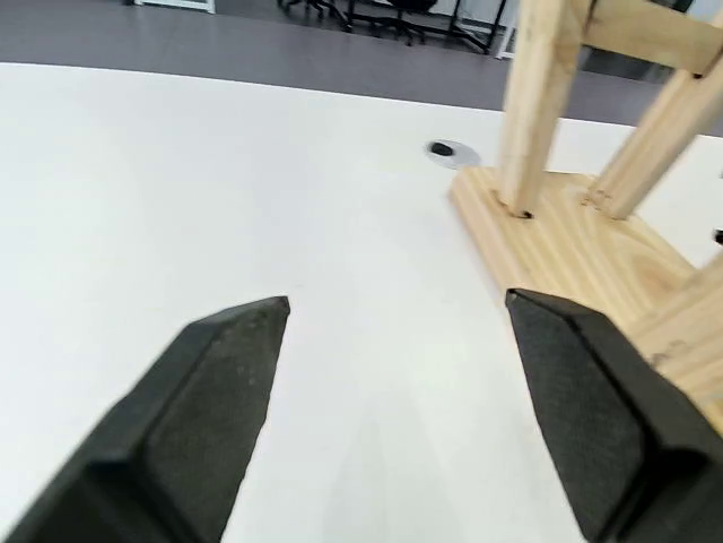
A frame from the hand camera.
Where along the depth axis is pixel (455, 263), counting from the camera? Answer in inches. 10.2 in
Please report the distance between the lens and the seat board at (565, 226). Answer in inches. 10.7 in
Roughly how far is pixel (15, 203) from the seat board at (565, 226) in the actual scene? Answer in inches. 15.0 in
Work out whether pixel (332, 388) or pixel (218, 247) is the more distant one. pixel (218, 247)
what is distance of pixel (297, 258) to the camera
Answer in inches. 9.0 in
